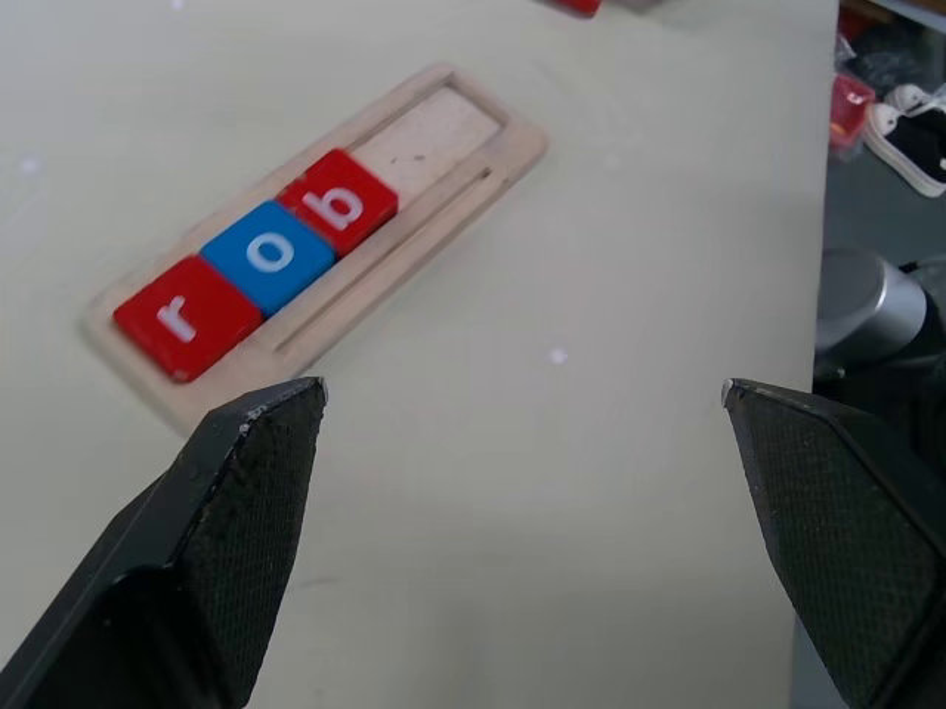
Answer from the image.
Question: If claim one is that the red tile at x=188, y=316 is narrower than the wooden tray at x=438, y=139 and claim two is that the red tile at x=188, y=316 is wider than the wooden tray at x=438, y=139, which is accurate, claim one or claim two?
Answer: Claim one

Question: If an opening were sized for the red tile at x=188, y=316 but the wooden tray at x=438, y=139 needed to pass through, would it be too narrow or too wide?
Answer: Too narrow

